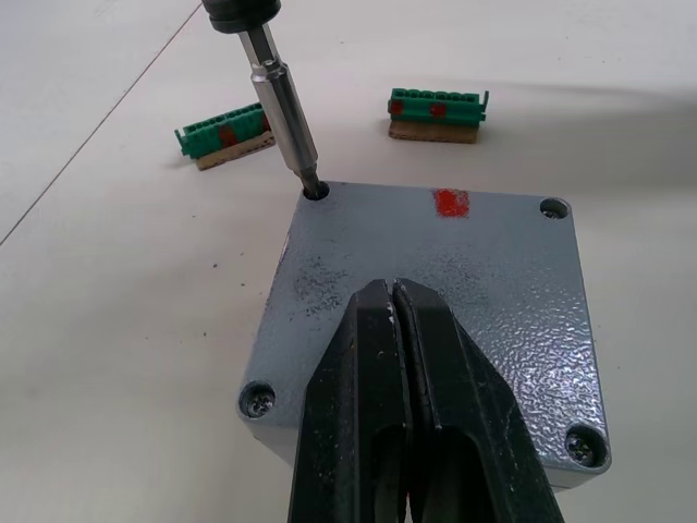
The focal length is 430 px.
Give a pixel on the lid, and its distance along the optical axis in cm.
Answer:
[469,263], 10.8 cm

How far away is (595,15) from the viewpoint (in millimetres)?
262

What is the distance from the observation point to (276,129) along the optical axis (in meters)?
0.103

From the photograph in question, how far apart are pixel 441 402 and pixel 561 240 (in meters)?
0.071

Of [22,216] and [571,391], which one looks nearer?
[571,391]

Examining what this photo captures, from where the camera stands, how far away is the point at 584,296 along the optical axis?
0.334 ft

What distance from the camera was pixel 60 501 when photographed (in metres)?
0.117

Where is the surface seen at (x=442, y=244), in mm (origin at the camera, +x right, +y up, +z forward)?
(25, 4, 113)

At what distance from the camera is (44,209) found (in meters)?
0.195

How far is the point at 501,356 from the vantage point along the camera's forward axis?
0.303 ft

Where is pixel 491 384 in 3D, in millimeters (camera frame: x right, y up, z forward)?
(23, -20, 69)

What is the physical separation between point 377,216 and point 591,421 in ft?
0.230

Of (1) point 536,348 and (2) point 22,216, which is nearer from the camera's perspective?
(1) point 536,348

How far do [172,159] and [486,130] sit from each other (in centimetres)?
15.6

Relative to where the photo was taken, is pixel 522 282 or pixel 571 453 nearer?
pixel 571 453

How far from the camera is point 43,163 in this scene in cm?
21.5

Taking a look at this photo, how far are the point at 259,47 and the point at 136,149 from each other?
15.8cm

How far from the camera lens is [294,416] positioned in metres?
0.083
